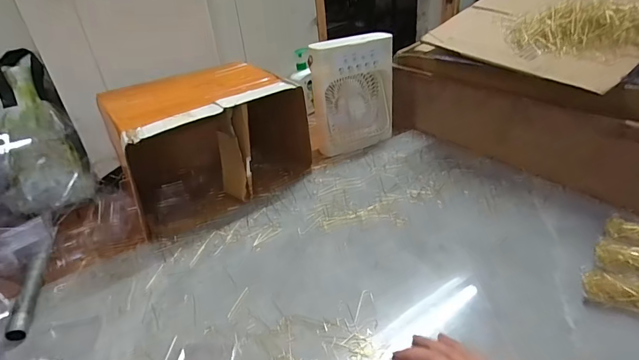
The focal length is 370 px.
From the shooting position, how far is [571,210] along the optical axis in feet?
2.10

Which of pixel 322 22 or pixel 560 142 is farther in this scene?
pixel 322 22

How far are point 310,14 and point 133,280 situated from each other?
0.91 meters

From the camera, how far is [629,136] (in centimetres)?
60.4

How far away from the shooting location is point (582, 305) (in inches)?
18.52

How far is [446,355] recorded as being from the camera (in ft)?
1.29

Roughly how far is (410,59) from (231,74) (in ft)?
1.49

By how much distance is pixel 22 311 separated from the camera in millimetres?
511

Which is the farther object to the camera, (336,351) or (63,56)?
(63,56)

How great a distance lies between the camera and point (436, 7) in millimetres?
1664

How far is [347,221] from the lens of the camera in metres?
0.66

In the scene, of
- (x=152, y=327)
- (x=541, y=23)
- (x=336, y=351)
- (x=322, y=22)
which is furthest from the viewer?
(x=322, y=22)

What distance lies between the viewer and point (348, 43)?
0.80 m

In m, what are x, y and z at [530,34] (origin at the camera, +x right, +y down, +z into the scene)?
(0.403, -0.278, 0.704)

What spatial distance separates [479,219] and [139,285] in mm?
567

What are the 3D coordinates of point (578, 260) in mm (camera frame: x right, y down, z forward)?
(371, 116, 528)

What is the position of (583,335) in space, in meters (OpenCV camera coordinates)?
(0.314, 0.184, 0.437)

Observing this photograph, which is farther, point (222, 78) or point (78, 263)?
point (222, 78)

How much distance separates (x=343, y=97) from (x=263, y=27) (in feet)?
1.18

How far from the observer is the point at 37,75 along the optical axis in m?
0.74

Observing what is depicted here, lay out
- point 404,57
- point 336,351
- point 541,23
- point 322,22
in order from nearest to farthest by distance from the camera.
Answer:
point 336,351
point 541,23
point 404,57
point 322,22

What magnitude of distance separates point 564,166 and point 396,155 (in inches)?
13.89

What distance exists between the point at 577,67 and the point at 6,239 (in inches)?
40.08
